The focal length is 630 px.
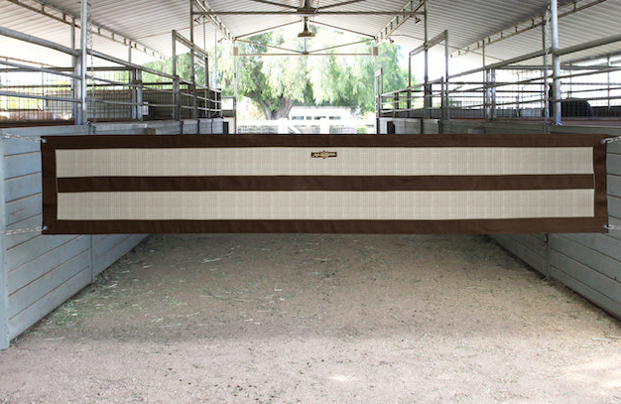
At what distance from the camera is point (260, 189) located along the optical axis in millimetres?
3839

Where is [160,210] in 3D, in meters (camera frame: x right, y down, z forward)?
(-0.92, 0.05, 3.86)

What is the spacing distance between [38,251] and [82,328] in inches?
24.3

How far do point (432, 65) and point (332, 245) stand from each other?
25.5 m

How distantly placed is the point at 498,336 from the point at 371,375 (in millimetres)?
1075

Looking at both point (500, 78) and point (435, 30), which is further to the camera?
point (500, 78)

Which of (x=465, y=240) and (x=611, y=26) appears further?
(x=611, y=26)

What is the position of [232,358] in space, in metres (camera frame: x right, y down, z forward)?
(-0.46, 0.92, 3.73)

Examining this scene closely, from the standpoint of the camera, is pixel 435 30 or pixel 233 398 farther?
pixel 435 30

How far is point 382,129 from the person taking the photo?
55.0ft

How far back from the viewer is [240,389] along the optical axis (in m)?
3.30

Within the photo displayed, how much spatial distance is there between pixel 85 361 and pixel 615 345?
3.17 meters

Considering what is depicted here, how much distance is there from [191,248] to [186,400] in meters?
3.77

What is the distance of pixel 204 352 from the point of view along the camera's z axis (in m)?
3.82

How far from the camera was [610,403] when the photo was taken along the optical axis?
3.06 metres

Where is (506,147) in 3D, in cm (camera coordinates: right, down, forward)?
(120, -33, 382)

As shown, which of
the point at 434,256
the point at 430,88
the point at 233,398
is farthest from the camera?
the point at 430,88

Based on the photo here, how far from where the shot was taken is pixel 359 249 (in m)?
6.66

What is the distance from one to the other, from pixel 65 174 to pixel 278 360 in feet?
5.65

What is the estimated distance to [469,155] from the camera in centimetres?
380

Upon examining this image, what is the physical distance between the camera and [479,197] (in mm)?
3811

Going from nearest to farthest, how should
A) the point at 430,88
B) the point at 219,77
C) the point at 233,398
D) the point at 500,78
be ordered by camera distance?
the point at 233,398 < the point at 430,88 < the point at 500,78 < the point at 219,77

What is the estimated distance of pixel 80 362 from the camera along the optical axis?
368 cm
